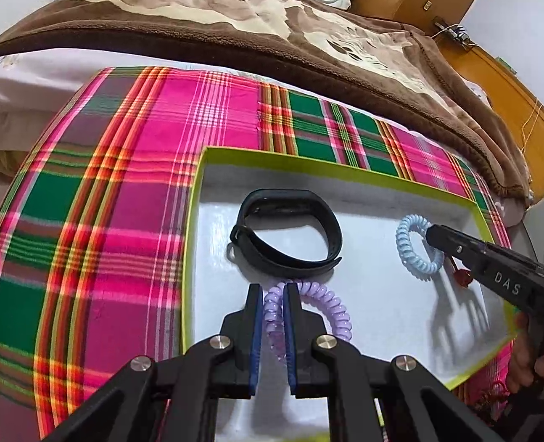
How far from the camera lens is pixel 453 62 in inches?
46.23

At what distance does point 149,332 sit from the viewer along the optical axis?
108 mm

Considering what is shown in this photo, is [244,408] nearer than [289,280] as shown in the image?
Yes

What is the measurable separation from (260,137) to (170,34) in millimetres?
274

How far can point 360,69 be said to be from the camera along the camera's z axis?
0.549m

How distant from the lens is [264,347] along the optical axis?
4.72 inches

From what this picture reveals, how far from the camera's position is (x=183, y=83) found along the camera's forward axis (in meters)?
0.211

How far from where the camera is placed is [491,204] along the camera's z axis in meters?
0.304

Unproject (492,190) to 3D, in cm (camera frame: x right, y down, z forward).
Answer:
(62.5, -9.0, 53.0)

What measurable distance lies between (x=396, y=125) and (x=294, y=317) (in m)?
0.430

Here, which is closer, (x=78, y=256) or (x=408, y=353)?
(x=78, y=256)

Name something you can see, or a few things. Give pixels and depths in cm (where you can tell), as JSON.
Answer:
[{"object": "purple coil bracelet", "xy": [329, 309]}, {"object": "light blue coil bracelet", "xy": [411, 244]}, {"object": "red-and-gold charm", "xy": [464, 277], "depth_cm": 18.3}, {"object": "brown blanket", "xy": [233, 27]}, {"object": "black wristband", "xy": [287, 236], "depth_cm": 15.9}]

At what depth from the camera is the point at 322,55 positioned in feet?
1.570

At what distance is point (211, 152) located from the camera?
14.0 centimetres

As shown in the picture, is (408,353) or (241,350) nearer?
(241,350)

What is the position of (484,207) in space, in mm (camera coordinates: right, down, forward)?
(316, -21, 288)

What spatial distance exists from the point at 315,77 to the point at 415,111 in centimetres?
21.1

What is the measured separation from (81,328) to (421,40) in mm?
1887
